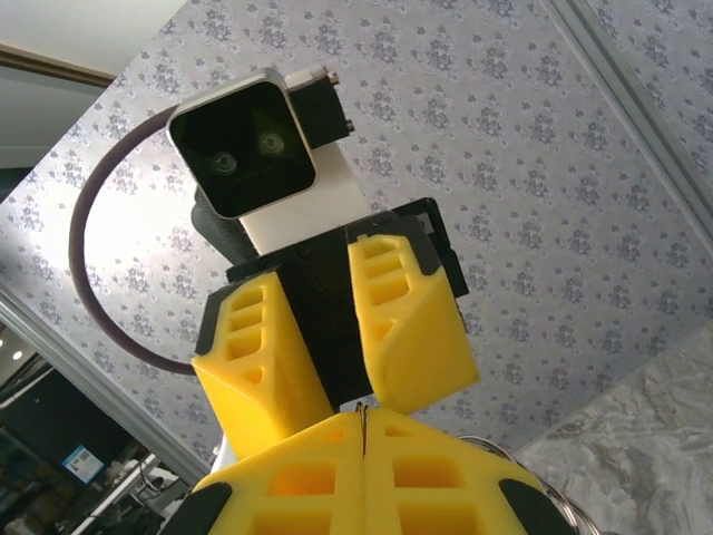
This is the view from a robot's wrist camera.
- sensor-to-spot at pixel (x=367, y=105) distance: 27.4 in
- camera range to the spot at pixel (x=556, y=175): 28.1 in
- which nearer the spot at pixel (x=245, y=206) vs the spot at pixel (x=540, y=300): the spot at pixel (x=245, y=206)
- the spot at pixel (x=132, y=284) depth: 30.7 in
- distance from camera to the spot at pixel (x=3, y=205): 29.4 in
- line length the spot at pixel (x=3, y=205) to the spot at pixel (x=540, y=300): 37.5 in
